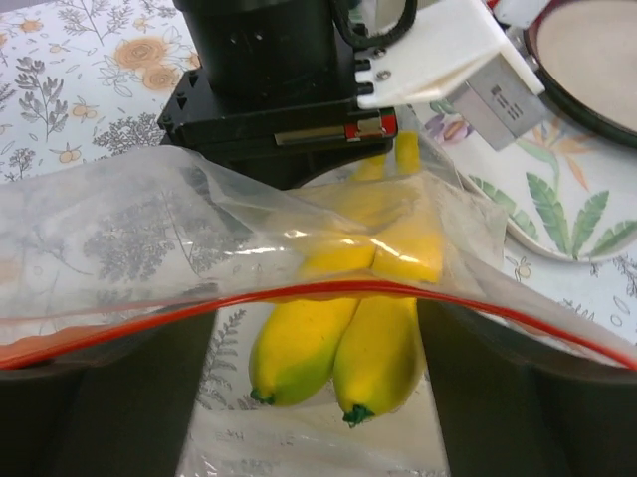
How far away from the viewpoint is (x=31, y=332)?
0.720ft

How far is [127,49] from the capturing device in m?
0.34

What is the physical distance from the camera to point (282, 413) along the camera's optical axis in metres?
0.20

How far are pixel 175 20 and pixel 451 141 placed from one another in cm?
28.0

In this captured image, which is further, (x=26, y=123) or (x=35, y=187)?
(x=26, y=123)

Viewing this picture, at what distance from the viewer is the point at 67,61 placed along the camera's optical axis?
1.104 feet

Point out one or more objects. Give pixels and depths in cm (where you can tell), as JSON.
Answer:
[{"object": "grey label", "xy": [503, 93], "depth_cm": 15.1}, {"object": "white bracket", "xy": [448, 39], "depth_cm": 14.2}, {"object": "zip strip", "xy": [298, 289]}]

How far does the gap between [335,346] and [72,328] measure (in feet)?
0.54

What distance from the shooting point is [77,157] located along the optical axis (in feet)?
0.93

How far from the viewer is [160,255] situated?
0.780ft

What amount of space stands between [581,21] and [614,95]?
0.290 feet

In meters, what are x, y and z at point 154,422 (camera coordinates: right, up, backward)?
(-0.039, -0.043, -0.092)

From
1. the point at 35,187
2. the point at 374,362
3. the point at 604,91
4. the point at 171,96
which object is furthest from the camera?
the point at 604,91

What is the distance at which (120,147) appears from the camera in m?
0.29

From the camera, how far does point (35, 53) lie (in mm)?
342

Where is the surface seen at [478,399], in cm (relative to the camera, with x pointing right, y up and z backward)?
(3.6, -3.6, -8.9)

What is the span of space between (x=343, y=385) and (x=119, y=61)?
34.1cm

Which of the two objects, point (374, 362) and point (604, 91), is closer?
point (374, 362)
